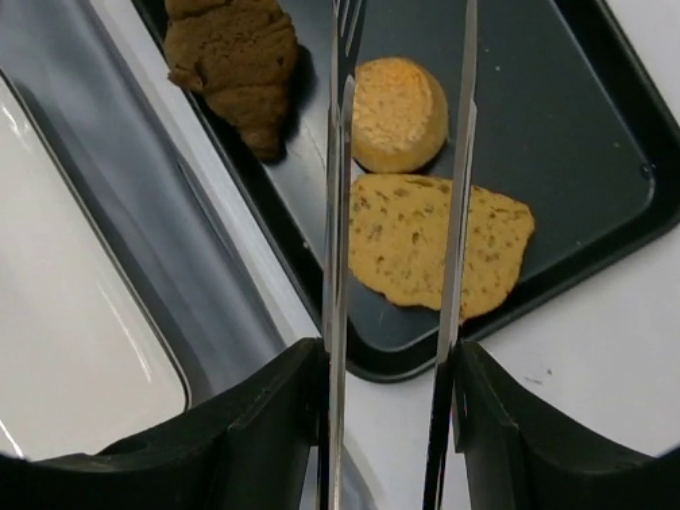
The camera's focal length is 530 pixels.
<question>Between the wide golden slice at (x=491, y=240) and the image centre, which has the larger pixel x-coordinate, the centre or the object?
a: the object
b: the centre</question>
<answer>a</answer>
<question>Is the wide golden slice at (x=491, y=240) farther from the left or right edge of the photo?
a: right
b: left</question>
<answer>b</answer>
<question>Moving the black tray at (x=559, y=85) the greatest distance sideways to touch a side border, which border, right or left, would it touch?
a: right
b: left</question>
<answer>b</answer>
